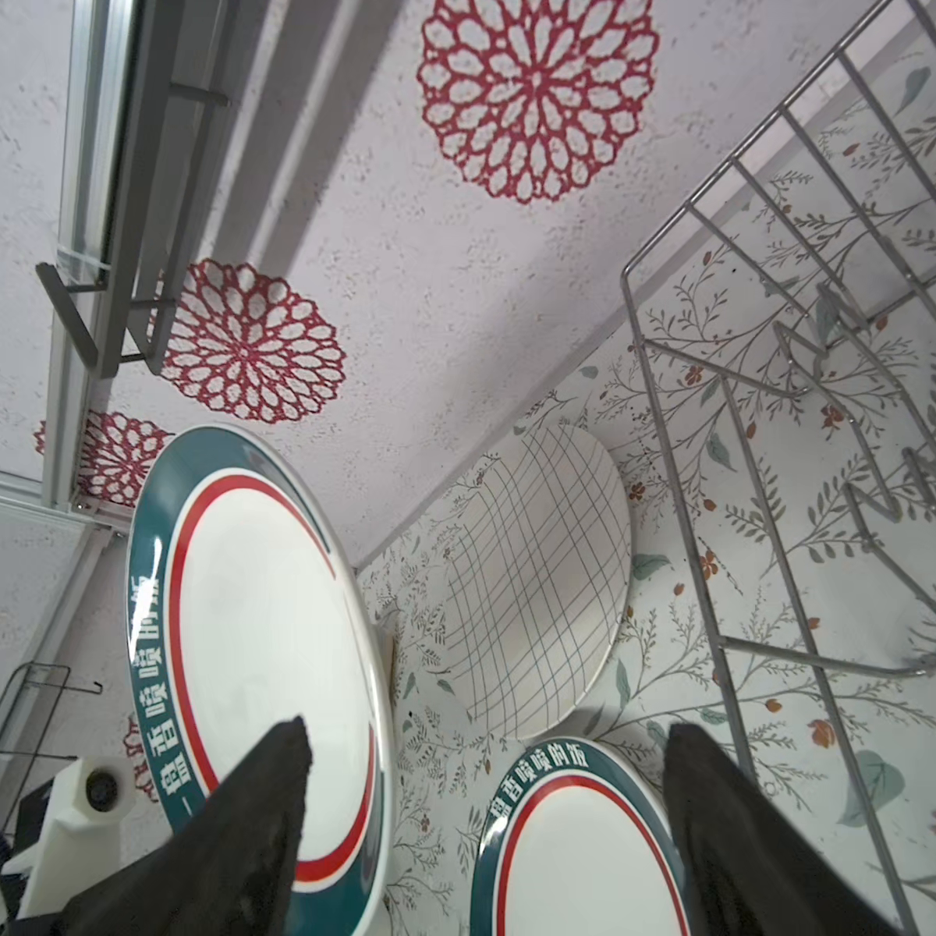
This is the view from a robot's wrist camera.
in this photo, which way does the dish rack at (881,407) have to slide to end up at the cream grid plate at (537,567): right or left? left
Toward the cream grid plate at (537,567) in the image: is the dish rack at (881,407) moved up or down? down
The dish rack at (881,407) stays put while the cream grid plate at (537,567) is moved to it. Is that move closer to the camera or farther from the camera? closer
